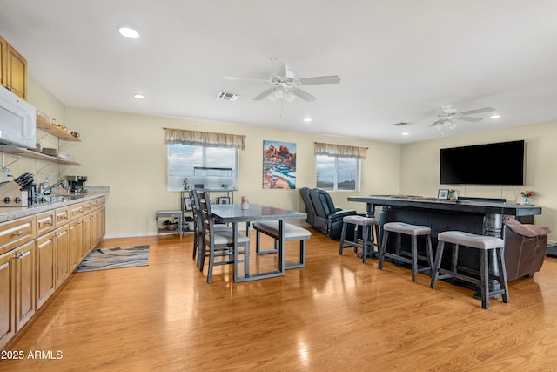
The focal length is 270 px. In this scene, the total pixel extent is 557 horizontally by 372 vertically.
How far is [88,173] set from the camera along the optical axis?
5.06 metres

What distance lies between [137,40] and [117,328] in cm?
251

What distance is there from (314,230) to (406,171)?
3.84m

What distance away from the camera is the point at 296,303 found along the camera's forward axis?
8.26 feet

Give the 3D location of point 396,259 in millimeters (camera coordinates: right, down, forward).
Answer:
(1478, 916, 3434)

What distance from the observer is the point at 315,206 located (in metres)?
5.89

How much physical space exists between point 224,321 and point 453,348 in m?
1.65

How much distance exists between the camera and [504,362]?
1.71 meters

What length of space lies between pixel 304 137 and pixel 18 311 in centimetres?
607

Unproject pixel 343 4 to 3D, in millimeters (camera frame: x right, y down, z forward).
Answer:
(488, -1362, 2061)

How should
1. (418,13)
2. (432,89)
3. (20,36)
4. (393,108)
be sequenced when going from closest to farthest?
(418,13), (20,36), (432,89), (393,108)

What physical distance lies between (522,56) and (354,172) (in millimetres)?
5176

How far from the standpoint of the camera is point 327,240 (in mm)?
5371

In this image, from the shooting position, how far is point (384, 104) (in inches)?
177

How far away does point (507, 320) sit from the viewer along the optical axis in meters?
2.25

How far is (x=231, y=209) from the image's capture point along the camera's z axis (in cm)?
358

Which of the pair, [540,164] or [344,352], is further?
[540,164]

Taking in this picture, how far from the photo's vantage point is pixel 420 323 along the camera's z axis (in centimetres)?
217

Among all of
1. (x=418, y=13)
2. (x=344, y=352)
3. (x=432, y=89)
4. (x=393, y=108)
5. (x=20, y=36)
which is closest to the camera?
(x=344, y=352)

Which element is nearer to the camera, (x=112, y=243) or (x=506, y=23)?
(x=506, y=23)

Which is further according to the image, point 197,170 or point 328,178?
point 328,178

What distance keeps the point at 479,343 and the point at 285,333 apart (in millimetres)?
1349

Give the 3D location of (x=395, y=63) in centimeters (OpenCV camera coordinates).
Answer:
(128, -134, 299)
